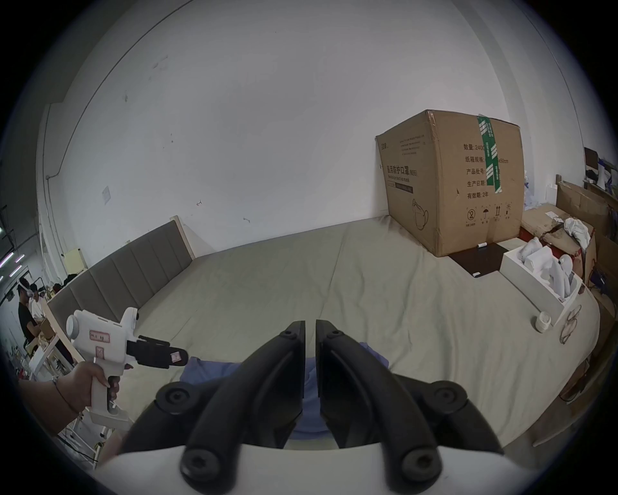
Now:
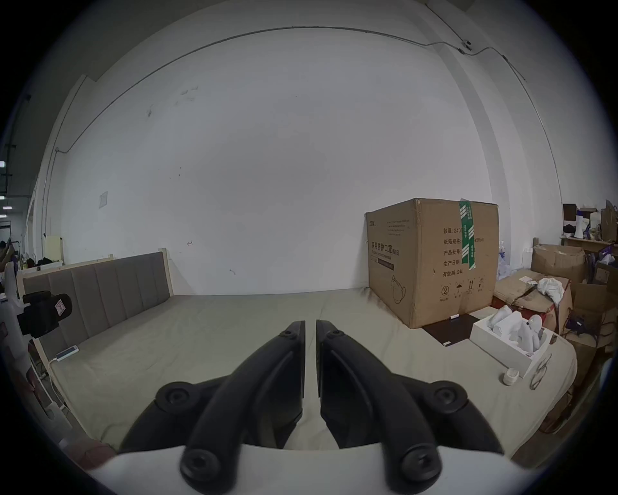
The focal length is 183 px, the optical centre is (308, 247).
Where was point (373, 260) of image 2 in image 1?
[390, 185]
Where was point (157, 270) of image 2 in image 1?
[174, 238]
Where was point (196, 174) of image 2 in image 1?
[188, 135]
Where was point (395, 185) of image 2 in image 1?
[404, 105]
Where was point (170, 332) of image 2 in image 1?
[194, 293]
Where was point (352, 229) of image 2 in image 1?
[364, 155]
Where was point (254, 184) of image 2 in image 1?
[250, 127]
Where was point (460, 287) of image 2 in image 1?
[486, 212]
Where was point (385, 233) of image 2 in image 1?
[399, 154]
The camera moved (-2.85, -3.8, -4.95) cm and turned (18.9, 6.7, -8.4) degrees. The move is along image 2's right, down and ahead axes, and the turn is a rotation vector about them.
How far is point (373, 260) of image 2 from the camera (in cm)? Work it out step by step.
Same point in image 1: (390, 185)
Lens distortion: too large to triangulate
Depth by eye: about 108.1 cm
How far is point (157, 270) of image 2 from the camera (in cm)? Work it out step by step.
Same point in image 1: (174, 238)
Lens distortion: too large to triangulate
Depth by eye: about 104.6 cm
